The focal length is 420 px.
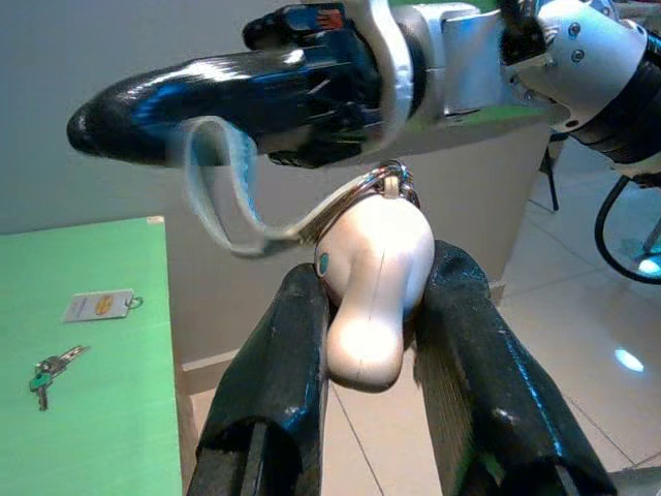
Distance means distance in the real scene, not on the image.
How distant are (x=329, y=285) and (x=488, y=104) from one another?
0.432 ft

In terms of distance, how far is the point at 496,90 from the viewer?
0.174 meters

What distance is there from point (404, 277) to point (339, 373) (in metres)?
0.021

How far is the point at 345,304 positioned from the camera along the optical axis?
0.077 m

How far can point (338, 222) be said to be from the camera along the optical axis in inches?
3.33

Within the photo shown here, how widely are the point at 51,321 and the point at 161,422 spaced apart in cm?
21.5

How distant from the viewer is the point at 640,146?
211 mm

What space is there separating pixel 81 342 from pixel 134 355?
0.231 ft

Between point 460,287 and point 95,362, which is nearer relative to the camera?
point 460,287

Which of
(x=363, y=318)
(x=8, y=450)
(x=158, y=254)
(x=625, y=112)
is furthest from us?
(x=158, y=254)

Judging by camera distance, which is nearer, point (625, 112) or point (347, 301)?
point (347, 301)

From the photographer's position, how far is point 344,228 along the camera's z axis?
83 millimetres

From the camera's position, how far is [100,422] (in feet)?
1.374

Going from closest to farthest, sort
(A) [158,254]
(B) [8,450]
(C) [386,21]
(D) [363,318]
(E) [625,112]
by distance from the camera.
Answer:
(D) [363,318] < (C) [386,21] < (E) [625,112] < (B) [8,450] < (A) [158,254]

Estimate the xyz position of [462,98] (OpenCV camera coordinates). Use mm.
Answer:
(52, -60, 167)

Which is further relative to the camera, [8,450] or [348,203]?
[8,450]

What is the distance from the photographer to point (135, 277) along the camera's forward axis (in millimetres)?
589

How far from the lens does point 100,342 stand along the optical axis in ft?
1.627

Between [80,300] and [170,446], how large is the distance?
0.843 ft

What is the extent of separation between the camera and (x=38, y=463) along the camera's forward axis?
1.264 ft

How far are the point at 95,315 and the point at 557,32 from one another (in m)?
0.561

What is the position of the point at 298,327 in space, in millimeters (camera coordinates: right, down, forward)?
(-6, 13, 69)

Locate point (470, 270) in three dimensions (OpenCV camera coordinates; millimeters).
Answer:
(27, 4, 82)
